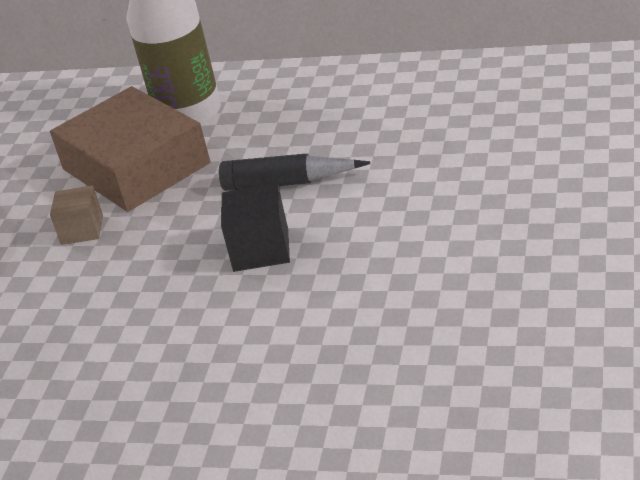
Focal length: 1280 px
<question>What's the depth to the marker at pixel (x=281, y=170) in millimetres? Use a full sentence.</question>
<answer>The scene depth at the marker at pixel (x=281, y=170) is 756 millimetres.</answer>
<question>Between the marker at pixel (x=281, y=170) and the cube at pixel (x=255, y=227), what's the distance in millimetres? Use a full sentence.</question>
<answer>The direct distance between the marker at pixel (x=281, y=170) and the cube at pixel (x=255, y=227) works out to 74 millimetres.</answer>
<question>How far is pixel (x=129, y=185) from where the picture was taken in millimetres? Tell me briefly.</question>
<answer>Pixel (x=129, y=185) sits 765 millimetres from the camera.</answer>
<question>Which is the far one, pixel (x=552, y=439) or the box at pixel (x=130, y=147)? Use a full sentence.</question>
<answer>Ranking pixel (x=552, y=439) and the box at pixel (x=130, y=147) by depth, the farther comes out as the box at pixel (x=130, y=147).</answer>
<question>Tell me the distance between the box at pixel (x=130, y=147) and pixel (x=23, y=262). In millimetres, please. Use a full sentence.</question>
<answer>Measured in 3D, the distance from the box at pixel (x=130, y=147) to pixel (x=23, y=262) is 94 millimetres.</answer>
